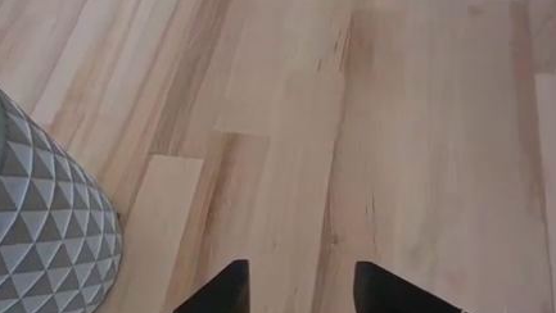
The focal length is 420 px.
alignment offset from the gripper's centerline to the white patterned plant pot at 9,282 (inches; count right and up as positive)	(-5.1, -1.6)
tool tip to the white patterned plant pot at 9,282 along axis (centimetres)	7.3
